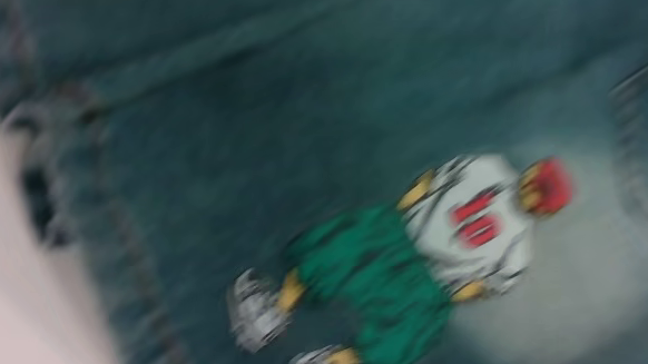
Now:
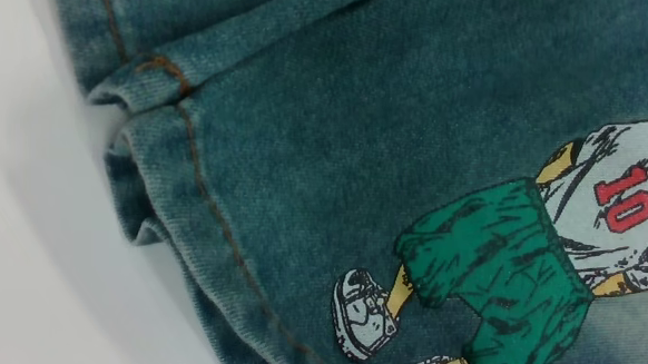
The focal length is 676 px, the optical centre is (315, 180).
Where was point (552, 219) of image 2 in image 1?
[416, 236]
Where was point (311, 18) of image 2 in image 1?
[203, 61]
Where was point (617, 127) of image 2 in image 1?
[465, 158]
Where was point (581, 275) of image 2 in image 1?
[445, 281]
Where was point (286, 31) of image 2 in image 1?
[181, 71]
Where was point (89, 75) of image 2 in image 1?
[4, 107]
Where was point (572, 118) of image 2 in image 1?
[426, 152]
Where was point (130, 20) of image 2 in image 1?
[42, 62]
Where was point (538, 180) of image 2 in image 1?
[400, 205]
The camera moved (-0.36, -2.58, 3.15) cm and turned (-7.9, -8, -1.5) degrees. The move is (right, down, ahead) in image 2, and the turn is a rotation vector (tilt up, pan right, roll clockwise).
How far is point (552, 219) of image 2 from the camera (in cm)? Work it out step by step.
Same point in image 1: (416, 236)
Lens distortion: small
Corrected for the turn = (416, 236) rotated by (7.9, 8, 1.5) degrees = (515, 147)
Parallax in y = 147 - 219 = -72 px
Pixels from centre = 147 - 180 = -33 px
Depth = (focal length · move down - pixels from centre · move ahead) / parallax = (676 · (-2.58) - (-33) · 3.15) / (-72) = (-1744.08 - (-103.95)) / (-72) = -1640.13 / (-72) = 22.8 cm
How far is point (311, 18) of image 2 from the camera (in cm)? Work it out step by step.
Same point in image 1: (203, 61)
Lens distortion: small
Corrected for the turn = (203, 61) rotated by (7.9, 8, 1.5) degrees = (301, -38)
Parallax in y = -38 - 18 = -56 px
Pixels from centre = -38 - 180 = -218 px
Depth = (focal length · move down - pixels from centre · move ahead) / parallax = (676 · (-2.58) - (-218) · 3.15) / (-56) = (-1744.08 - (-686.7)) / (-56) = -1057.38 / (-56) = 18.9 cm
